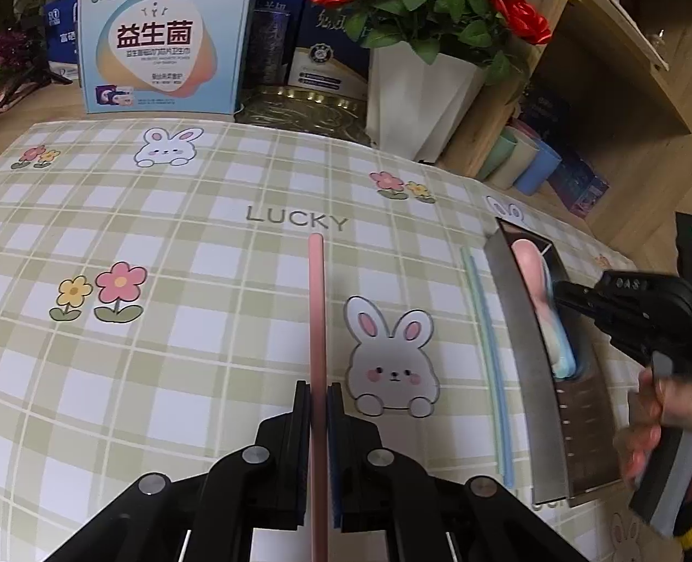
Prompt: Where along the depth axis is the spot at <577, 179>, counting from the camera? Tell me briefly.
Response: Relative to the camera, the spot at <577, 179> sits at a depth of 60.8 centimetres.

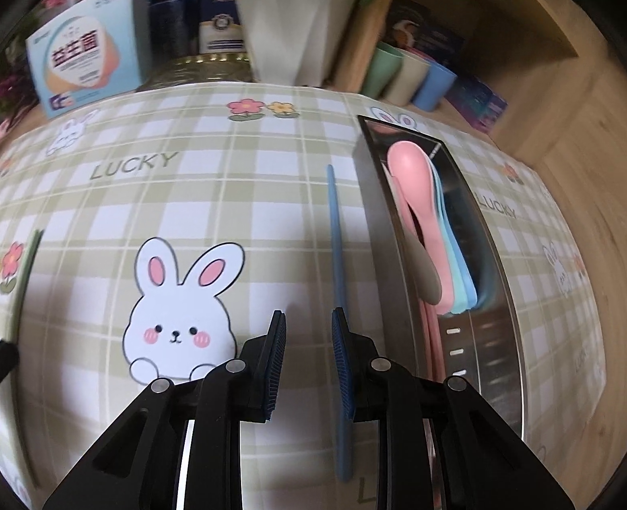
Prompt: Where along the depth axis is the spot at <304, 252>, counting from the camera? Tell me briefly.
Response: Relative to the camera, the spot at <304, 252> sits at a depth of 16.1 centimetres.

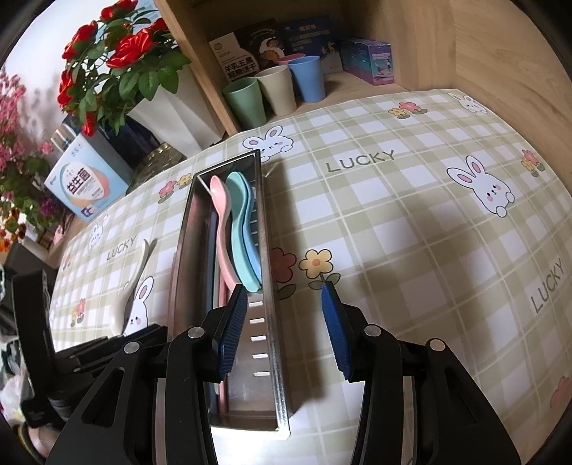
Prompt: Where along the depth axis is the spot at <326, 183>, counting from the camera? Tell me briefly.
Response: Relative to the camera, the spot at <326, 183> sits at a depth of 24.8 centimetres.

